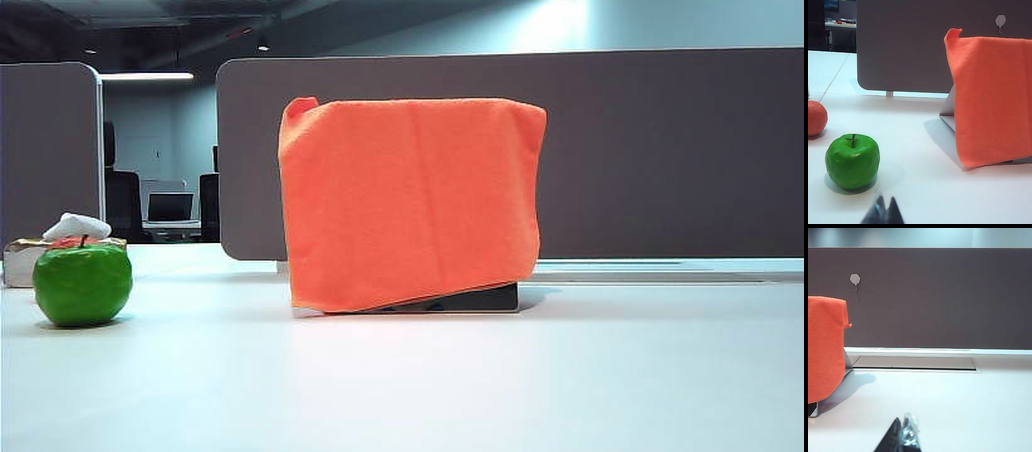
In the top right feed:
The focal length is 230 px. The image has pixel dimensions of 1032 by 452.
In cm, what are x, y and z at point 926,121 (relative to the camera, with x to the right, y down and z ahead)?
(1.8, 2.4, 59.8)

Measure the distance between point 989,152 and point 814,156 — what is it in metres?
0.323

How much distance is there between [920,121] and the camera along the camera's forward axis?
594mm

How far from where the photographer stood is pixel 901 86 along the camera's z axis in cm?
72.4

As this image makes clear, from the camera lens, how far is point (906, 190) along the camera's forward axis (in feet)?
1.175

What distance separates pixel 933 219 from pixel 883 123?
0.971 feet

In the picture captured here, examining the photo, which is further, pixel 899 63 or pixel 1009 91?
pixel 899 63

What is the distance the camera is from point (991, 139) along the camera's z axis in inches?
17.16

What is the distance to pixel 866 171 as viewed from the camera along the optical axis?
1.072 feet

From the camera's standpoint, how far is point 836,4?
11.737 feet

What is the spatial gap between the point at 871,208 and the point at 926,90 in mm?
482

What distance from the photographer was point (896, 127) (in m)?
0.549

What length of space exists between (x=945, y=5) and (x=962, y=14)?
57mm

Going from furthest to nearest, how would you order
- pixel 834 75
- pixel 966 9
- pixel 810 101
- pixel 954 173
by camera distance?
pixel 834 75
pixel 966 9
pixel 810 101
pixel 954 173

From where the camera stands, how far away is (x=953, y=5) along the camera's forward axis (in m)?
0.651

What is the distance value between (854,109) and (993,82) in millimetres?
372

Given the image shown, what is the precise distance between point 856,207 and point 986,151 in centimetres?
25.2

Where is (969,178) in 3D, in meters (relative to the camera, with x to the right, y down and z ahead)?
(0.084, 0.115, 0.402)

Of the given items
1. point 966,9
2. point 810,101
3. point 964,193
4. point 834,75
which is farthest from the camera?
point 834,75

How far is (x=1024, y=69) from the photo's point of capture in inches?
17.16

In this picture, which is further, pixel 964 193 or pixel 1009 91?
pixel 1009 91

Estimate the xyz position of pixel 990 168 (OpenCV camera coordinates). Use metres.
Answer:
(0.132, 0.105, 0.438)

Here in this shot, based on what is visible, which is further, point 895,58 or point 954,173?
point 895,58
